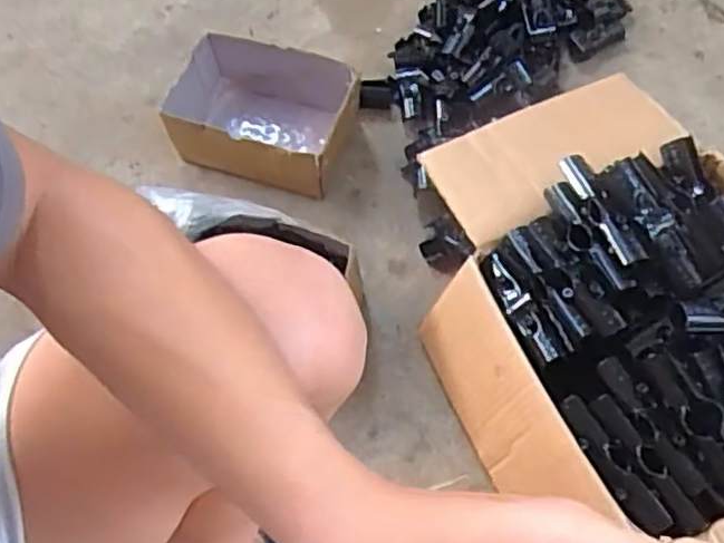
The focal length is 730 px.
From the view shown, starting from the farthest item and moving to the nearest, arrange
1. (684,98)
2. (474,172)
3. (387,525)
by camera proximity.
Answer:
(684,98) → (474,172) → (387,525)

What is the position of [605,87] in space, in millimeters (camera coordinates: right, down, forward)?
(270, -204, 805)

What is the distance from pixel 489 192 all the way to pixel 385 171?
219 millimetres

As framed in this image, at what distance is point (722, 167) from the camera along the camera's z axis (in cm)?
76.2

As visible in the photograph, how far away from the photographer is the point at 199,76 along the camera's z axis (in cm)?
91.7

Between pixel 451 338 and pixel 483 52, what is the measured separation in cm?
40.1

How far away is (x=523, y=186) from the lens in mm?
732

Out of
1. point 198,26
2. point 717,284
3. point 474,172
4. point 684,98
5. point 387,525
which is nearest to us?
point 387,525

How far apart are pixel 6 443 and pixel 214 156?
1.717 feet

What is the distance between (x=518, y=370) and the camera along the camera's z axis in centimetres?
68.4

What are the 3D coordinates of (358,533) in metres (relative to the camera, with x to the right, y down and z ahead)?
(-0.001, 0.087, 0.242)

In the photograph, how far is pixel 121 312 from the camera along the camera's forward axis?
316 mm

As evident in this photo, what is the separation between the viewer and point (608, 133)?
74.0 cm

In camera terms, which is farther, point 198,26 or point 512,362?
point 198,26

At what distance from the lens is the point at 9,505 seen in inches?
17.97

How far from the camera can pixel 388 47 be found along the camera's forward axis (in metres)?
1.025

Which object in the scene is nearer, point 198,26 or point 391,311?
point 391,311

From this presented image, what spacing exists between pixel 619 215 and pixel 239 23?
640mm

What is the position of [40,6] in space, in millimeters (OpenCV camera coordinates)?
(-479, -396, 1097)

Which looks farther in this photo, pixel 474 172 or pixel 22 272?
pixel 474 172

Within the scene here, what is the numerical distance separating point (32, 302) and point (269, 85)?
2.155ft

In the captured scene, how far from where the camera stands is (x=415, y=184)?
35.53 inches

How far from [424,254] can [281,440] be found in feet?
2.021
